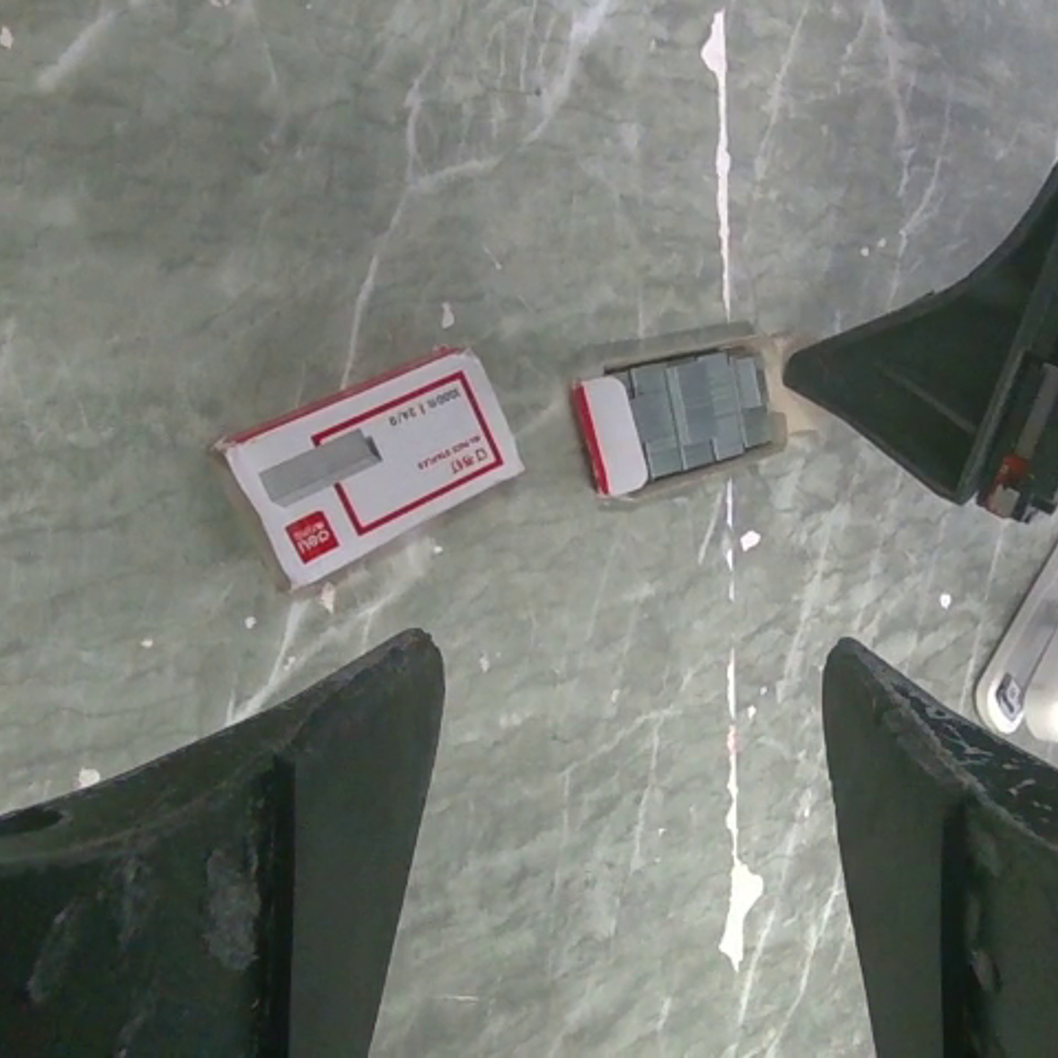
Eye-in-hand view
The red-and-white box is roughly 4 centimeters across.
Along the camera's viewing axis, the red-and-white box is 24 centimeters out.
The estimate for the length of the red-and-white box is 7 centimeters.
